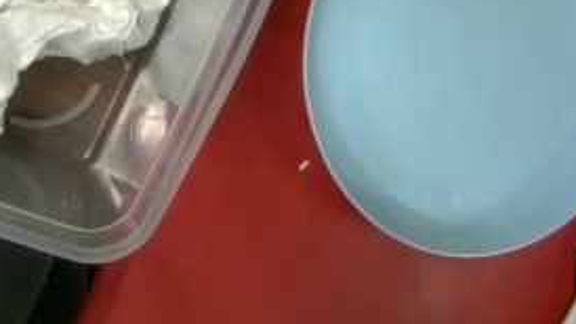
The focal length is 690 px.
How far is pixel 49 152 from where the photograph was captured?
0.275 m

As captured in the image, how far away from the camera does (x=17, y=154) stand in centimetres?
26.1

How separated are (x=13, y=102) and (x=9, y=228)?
101 mm

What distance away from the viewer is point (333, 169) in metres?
0.302

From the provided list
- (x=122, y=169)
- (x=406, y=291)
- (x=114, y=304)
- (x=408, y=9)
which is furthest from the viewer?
(x=406, y=291)

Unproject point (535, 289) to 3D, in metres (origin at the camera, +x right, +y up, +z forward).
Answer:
(0.129, -0.067, 0.374)

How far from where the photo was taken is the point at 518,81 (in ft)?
1.140

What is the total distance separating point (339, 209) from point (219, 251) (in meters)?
0.061

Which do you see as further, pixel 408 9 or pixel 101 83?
pixel 408 9

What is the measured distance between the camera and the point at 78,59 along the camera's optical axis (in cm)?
27.2

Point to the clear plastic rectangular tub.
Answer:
(186, 70)

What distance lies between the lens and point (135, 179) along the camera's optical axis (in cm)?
20.5

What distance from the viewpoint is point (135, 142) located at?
26.8 cm

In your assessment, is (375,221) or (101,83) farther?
(375,221)

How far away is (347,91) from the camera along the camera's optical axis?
12.44 inches

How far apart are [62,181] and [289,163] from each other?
0.356ft

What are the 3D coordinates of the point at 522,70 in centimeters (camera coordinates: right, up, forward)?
(11.5, 4.6, 34.7)

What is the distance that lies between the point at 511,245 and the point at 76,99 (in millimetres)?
215
